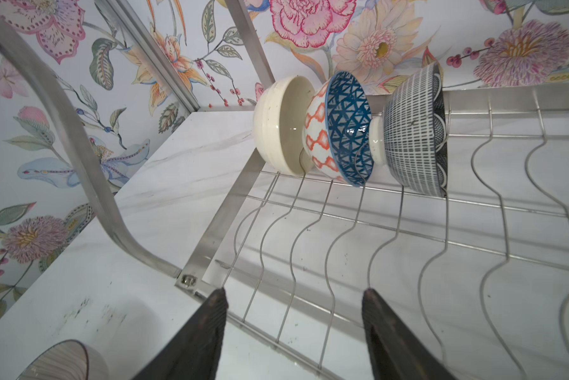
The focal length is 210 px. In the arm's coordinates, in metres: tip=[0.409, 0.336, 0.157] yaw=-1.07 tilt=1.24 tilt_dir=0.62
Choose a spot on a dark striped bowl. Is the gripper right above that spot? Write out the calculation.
Dark striped bowl: at (413, 137)
Going straight down, the gripper lands at: (339, 346)
Offset right in the image: about 0.094 m
Offset up in the image: about 0.105 m
Image right, in the arm's axes = (cos(yaw), sin(yaw)) = (cos(-1.07), sin(-1.07)) = (0.480, -0.877)
Image up, in the arm's axes = (-sin(yaw), cos(yaw)) = (0.877, 0.480)
Move = offset right * image right + offset up * image up = 0.094 * (0.480, -0.877) + 0.105 * (0.877, 0.480) = (0.137, -0.032) m
New position = tip + move = (0.409, 0.336) + (0.137, -0.032) = (0.546, 0.304) m
Length of the move = sqrt(0.137^2 + (-0.032)^2) = 0.141 m
Lined up (within 0.02 m)? 0.141 >= 0.02, so no
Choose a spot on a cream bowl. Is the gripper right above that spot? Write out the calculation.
Cream bowl: at (275, 131)
Going straight down, the gripper lands at: (339, 346)
Offset right in the image: about -0.021 m
Offset up in the image: about 0.157 m
Image right, in the arm's axes = (cos(yaw), sin(yaw)) = (cos(-1.07), sin(-1.07)) = (0.480, -0.877)
Image up, in the arm's axes = (-sin(yaw), cos(yaw)) = (0.877, 0.480)
Move = offset right * image right + offset up * image up = -0.021 * (0.480, -0.877) + 0.157 * (0.877, 0.480) = (0.128, 0.094) m
New position = tip + move = (0.409, 0.336) + (0.128, 0.094) = (0.537, 0.430) m
Length of the move = sqrt(0.128^2 + 0.094^2) = 0.159 m
Lined up (within 0.02 m)? 0.159 >= 0.02, so no
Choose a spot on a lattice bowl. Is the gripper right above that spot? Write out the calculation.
Lattice bowl: at (347, 131)
Going straight down, the gripper lands at: (339, 346)
Offset right in the image: about 0.055 m
Offset up in the image: about 0.208 m
Image right, in the arm's axes = (cos(yaw), sin(yaw)) = (cos(-1.07), sin(-1.07)) = (0.480, -0.877)
Image up, in the arm's axes = (-sin(yaw), cos(yaw)) = (0.877, 0.480)
Move = offset right * image right + offset up * image up = 0.055 * (0.480, -0.877) + 0.208 * (0.877, 0.480) = (0.209, 0.052) m
New position = tip + move = (0.409, 0.336) + (0.209, 0.052) = (0.618, 0.388) m
Length of the move = sqrt(0.209^2 + 0.052^2) = 0.215 m
Lined up (within 0.02 m)? 0.215 >= 0.02, so no
